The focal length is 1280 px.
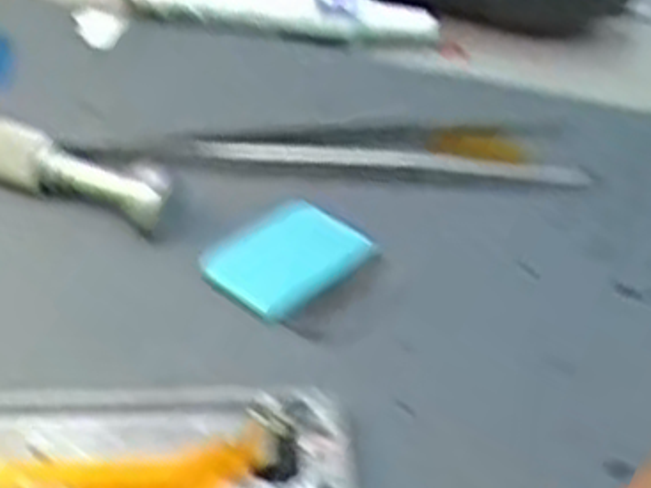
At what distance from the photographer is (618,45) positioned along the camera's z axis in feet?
1.486

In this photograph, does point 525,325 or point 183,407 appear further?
point 525,325

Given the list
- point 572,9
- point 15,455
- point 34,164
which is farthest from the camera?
point 572,9

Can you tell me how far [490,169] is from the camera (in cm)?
35.9

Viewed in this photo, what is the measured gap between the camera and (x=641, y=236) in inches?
13.50

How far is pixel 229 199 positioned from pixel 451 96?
0.331ft

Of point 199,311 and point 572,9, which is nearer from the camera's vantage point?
point 199,311

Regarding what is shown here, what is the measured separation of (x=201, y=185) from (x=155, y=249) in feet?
0.089

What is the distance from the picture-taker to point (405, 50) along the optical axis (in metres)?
0.420

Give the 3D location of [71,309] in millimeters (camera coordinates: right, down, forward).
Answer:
(-63, 16, 315)

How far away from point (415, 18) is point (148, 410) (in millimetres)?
195

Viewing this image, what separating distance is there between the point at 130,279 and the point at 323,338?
5.3cm

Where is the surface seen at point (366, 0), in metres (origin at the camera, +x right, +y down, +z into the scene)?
(0.013, -0.080, 0.424)

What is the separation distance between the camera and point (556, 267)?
0.336 m

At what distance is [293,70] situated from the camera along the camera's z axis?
423 mm

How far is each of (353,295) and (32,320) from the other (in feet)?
0.262

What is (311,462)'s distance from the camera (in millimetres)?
273

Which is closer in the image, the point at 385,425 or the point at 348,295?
the point at 385,425

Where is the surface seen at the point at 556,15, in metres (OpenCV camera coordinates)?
(0.077, -0.076, 0.429)

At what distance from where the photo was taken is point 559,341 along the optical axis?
12.46 inches

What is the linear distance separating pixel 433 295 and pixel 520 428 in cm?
4.3

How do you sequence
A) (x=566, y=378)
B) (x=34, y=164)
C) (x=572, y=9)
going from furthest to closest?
1. (x=572, y=9)
2. (x=34, y=164)
3. (x=566, y=378)

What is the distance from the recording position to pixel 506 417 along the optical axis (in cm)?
29.7
